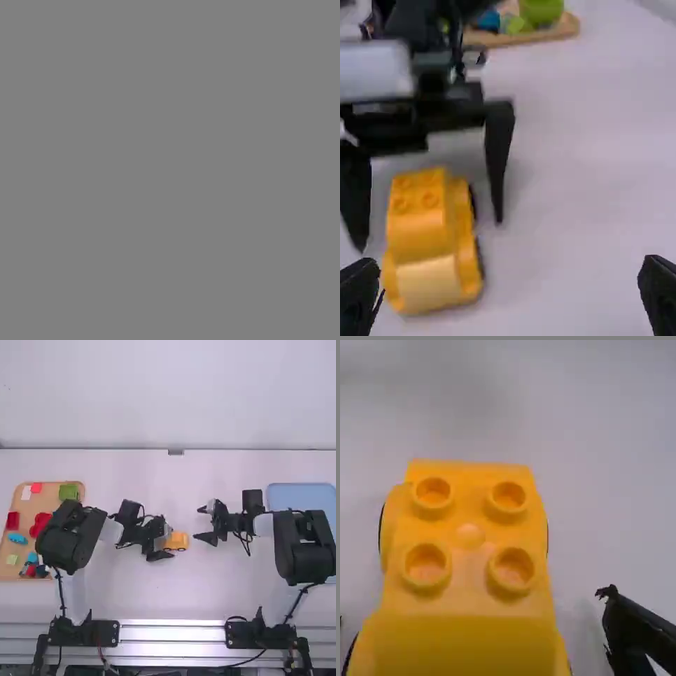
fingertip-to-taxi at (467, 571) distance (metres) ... 0.03
